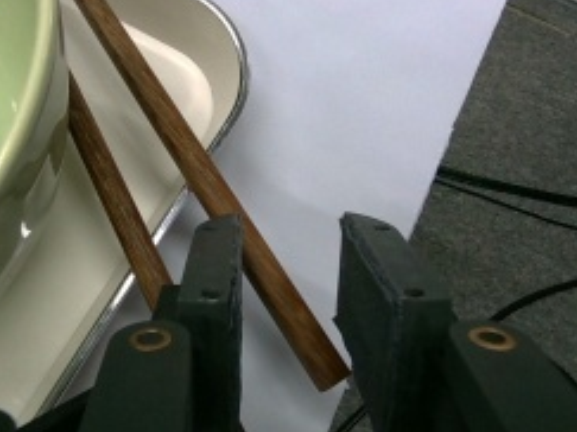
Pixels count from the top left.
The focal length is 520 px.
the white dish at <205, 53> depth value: 142 millimetres.
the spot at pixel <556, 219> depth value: 892 millimetres.
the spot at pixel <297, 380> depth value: 125 millimetres.
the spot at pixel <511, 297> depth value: 832 millimetres.
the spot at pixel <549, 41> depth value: 1016 millimetres.
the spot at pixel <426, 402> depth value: 76 millimetres.
